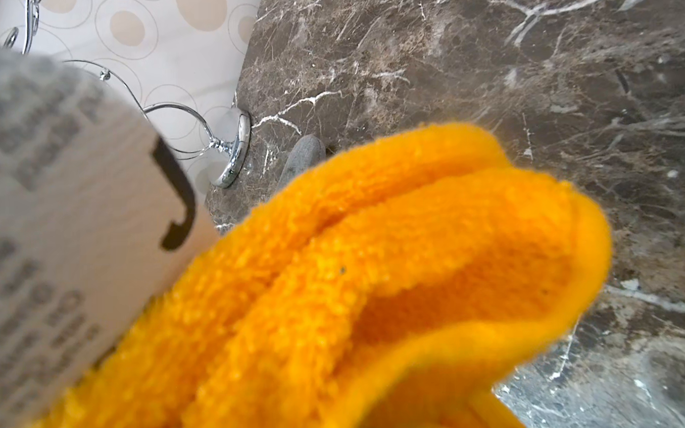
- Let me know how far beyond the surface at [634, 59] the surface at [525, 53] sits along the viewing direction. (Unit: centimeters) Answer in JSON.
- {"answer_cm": 4.9}
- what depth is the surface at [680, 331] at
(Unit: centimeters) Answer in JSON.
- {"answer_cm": 18.0}
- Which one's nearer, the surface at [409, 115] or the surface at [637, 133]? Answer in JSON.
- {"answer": "surface at [637, 133]"}
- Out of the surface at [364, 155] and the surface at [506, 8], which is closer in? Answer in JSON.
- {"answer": "surface at [364, 155]"}
